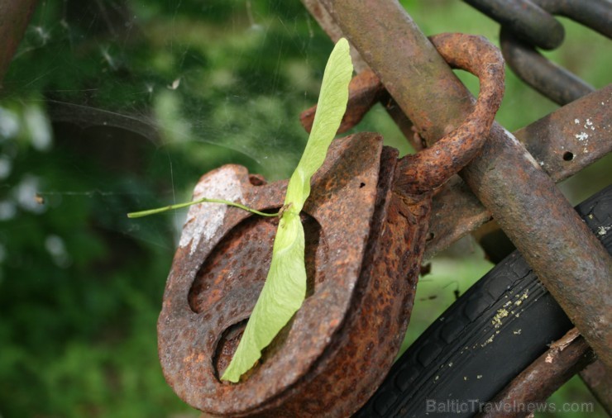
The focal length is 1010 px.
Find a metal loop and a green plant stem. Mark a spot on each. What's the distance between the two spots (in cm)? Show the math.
Metal loop: pixel (473, 125), depth ≈ 21.8 cm
Green plant stem: pixel (195, 202), depth ≈ 22.8 cm
Difference in the image plane ≈ 6.3 cm
Depth difference = 22.8 − 21.8 = 1.0 cm
Total distance = √(difference in the image plane² + depth difference²) = √(6.3² + 1.0²) = 6.4 cm
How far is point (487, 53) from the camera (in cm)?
22.7
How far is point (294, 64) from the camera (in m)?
0.34
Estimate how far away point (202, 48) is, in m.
0.34
